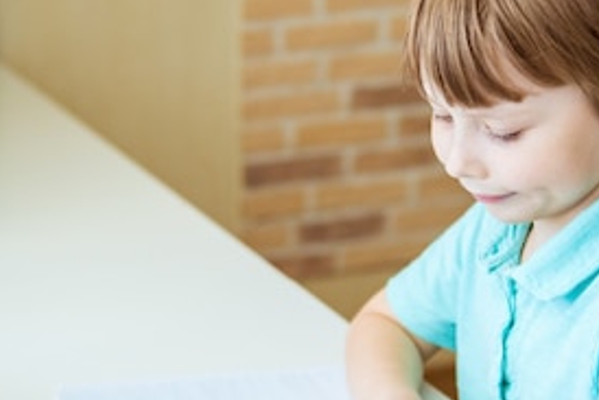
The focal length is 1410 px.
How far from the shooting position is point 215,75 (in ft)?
8.38

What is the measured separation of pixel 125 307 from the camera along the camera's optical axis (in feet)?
4.28

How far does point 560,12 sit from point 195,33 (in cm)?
164

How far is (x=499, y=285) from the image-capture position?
3.58 ft

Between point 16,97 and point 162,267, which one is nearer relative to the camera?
point 162,267

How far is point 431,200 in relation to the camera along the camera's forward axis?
2.75 m

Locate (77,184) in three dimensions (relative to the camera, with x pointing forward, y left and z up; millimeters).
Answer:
(1725, 271, 19)

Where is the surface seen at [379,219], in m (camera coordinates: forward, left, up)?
(2.72, -0.15, -0.04)

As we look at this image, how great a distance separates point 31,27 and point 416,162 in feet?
2.53

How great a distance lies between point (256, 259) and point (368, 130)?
4.15 ft

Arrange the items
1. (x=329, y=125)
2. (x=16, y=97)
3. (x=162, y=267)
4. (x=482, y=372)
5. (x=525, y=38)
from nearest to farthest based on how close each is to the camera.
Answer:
(x=525, y=38) < (x=482, y=372) < (x=162, y=267) < (x=16, y=97) < (x=329, y=125)

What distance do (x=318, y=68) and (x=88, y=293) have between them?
132cm

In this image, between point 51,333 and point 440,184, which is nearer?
point 51,333

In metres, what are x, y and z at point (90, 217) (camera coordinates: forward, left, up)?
(1.59, 0.24, -0.02)

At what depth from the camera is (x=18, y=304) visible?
131cm

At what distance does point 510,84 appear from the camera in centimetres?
95

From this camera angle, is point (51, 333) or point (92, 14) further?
point (92, 14)

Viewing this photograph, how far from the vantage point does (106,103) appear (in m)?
2.54

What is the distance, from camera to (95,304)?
1.31 meters

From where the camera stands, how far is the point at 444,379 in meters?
2.76

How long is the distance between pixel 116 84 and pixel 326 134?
0.40m

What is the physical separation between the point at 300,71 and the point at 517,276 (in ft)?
5.19

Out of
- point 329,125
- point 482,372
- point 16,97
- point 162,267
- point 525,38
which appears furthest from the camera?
point 329,125
